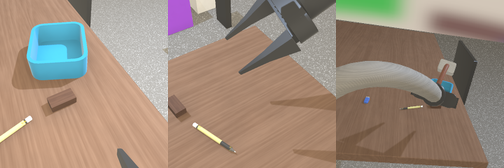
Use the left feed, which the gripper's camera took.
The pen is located one hundred fifty-one millimetres from the end effector's fingertips.
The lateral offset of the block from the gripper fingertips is six millimetres to the right.
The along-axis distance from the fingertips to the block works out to one hundred fifty millimetres.
